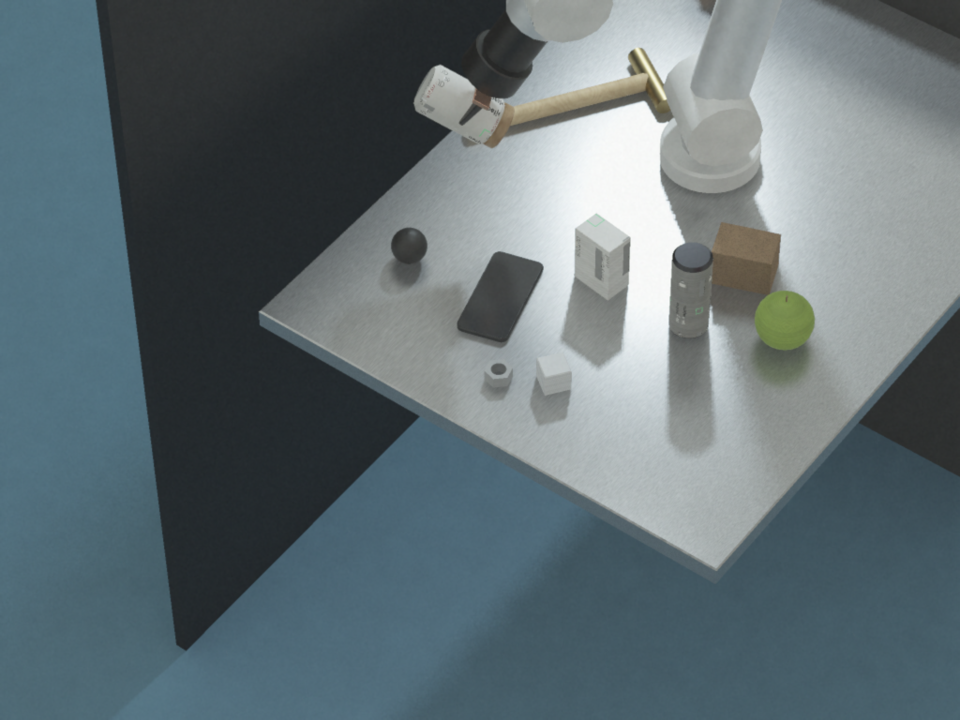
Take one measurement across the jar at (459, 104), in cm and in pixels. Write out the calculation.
True size ≈ 12.7 cm
Edges: (421, 84), (507, 130)
Size in pixels = sqrt((507 - 421)^2 + (130 - 84)^2) = 98 px
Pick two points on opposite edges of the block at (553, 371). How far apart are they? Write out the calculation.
True size ≈ 4.8 cm
Edges: (549, 355), (558, 392)
Size in pixels = sqrt((558 - 549)^2 + (392 - 355)^2) = 38 px
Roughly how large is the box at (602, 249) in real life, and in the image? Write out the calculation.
True size ≈ 10.5 cm
Edges: (601, 295), (603, 217)
Size in pixels = sqrt((603 - 601)^2 + (295 - 217)^2) = 78 px
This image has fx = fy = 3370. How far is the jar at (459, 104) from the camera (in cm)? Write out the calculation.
Distance from the camera = focal length * true size / size in pixels = 3370 * 12.7 / 98 = 436.7 cm
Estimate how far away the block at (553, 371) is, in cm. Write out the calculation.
Distance from the camera = focal length * true size / size in pixels = 3370 * 4.8 / 38 = 425.7 cm
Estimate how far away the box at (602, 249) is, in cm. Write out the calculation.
Distance from the camera = focal length * true size / size in pixels = 3370 * 10.5 / 78 = 453.7 cm
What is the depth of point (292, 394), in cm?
506.8
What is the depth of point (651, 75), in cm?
467.6
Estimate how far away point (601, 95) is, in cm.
466.0
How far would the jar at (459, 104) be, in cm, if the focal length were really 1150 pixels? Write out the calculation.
Distance from the camera = focal length * true size / size in pixels = 1150 * 12.7 / 98 = 149.0 cm
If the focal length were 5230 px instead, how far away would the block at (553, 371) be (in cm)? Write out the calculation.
Distance from the camera = focal length * true size / size in pixels = 5230 * 4.8 / 38 = 660.6 cm
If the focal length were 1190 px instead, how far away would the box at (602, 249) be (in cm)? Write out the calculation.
Distance from the camera = focal length * true size / size in pixels = 1190 * 10.5 / 78 = 160.2 cm
